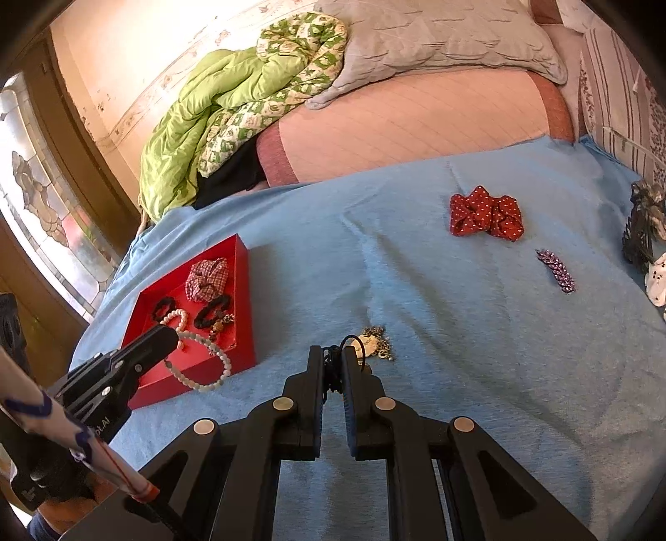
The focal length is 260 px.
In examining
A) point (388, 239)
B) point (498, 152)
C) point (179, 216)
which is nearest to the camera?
point (388, 239)

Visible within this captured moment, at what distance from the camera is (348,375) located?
0.321ft

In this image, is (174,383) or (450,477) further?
(174,383)

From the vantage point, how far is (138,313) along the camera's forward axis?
1.206ft

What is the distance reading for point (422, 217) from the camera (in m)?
0.310

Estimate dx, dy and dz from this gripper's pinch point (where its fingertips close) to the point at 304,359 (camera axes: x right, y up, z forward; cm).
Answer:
(-2.3, -3.0, 10.0)

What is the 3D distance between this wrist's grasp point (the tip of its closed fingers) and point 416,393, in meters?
0.086

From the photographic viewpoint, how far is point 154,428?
0.216 meters

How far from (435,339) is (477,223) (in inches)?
5.33

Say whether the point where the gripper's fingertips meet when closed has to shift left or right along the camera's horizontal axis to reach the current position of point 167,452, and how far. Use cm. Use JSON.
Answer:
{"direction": "left", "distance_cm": 4.7}

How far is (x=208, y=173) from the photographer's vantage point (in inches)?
24.48

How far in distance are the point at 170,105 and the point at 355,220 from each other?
0.965 m

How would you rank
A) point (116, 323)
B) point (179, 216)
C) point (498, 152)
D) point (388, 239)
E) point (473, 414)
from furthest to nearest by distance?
point (179, 216) → point (116, 323) → point (498, 152) → point (388, 239) → point (473, 414)

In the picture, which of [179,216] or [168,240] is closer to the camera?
[168,240]

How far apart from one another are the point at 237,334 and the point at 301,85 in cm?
54.6

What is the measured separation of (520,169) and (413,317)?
13.80 inches

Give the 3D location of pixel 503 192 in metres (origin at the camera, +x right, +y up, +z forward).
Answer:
(0.252, 0.138, 0.288)

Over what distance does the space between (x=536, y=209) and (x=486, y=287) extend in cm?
16.3

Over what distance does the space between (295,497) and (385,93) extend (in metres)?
0.641

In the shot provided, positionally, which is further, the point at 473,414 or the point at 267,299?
the point at 267,299

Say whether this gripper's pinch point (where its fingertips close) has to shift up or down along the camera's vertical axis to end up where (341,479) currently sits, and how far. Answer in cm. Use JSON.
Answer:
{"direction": "down", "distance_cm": 9.6}

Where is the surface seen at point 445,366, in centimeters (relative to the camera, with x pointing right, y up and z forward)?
(8.8, -6.0, 17.3)

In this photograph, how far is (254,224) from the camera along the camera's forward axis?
1.586 feet

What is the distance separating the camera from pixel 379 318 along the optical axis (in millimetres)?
231

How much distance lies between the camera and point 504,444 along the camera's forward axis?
114mm

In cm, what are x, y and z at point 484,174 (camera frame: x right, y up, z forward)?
(25.8, 18.7, 33.5)

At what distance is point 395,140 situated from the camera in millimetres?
459
